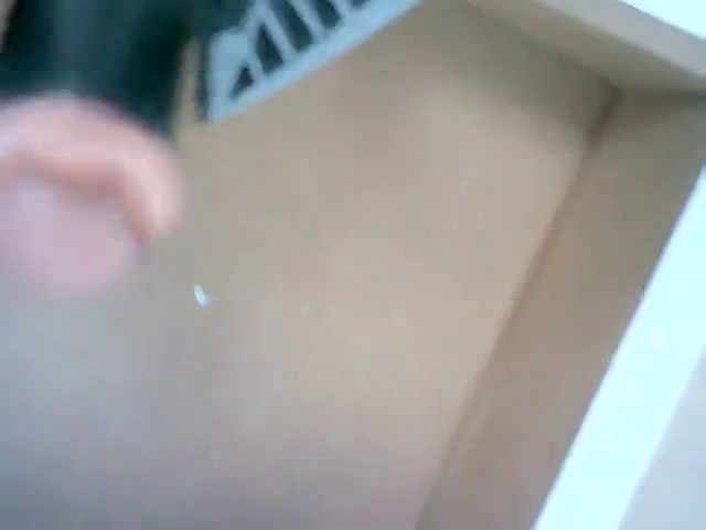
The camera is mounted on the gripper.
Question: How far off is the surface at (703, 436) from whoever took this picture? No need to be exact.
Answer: Approx. 0.18 m

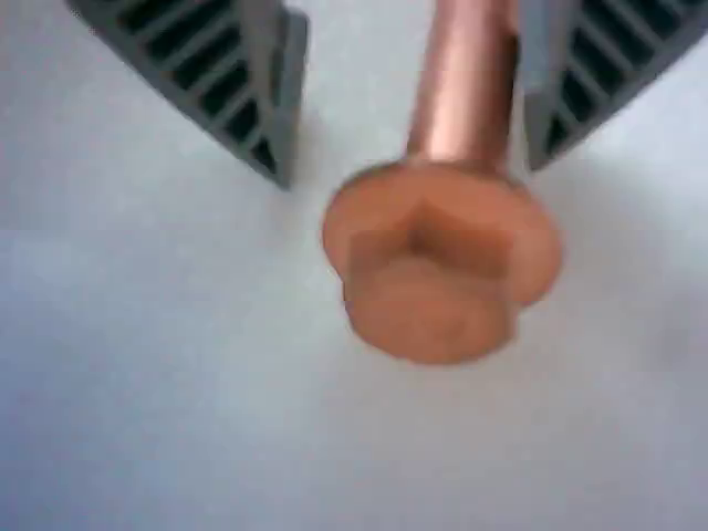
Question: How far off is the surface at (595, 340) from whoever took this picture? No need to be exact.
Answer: Approx. 0.11 m

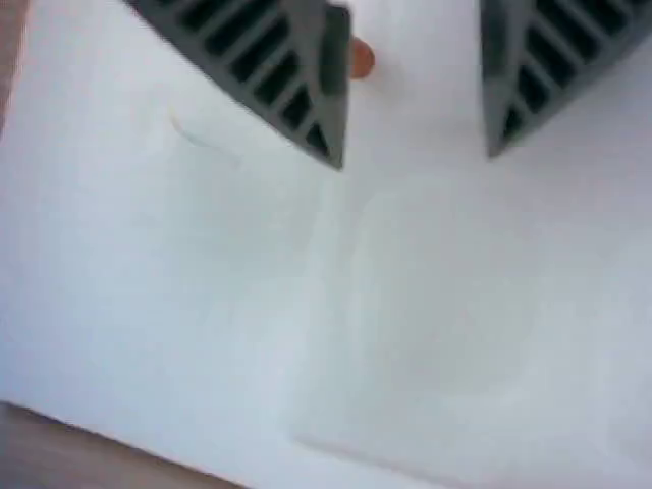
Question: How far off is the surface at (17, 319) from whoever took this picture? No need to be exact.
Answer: Approx. 0.19 m

